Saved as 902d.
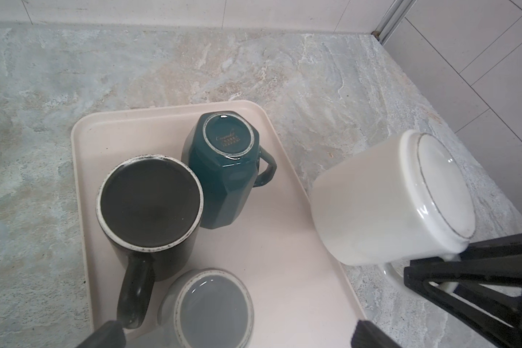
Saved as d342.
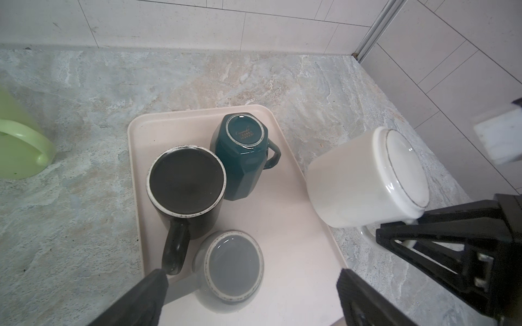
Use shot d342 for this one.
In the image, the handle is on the left.
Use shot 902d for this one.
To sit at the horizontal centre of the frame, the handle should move right.
